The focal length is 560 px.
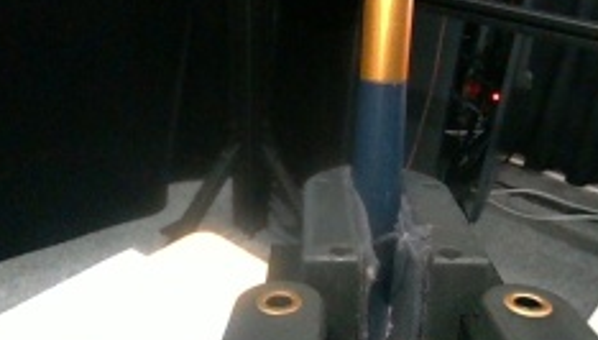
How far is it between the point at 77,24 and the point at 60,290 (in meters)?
0.848

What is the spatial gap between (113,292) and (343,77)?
102.7 cm

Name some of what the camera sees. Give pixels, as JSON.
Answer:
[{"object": "thin stick", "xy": [379, 126]}]

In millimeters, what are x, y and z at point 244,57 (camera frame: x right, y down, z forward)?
(-136, -282, 1416)

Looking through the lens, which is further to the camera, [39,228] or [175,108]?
[175,108]

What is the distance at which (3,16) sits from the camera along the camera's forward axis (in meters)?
1.111

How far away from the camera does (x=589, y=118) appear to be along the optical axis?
6.315 feet

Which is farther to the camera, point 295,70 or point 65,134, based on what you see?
point 295,70

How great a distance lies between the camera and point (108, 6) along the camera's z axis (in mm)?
1241

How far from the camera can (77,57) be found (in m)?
1.240

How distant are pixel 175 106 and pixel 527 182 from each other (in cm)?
134.2

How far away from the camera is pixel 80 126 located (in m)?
1.306

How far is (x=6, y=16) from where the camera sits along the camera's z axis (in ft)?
3.652

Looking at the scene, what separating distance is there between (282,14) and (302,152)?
0.396 metres

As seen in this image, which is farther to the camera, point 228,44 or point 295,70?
point 295,70

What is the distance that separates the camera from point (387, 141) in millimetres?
90

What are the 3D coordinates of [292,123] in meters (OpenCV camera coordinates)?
(-0.017, -0.132, 1.623)

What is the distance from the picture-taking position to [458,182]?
5.865 ft
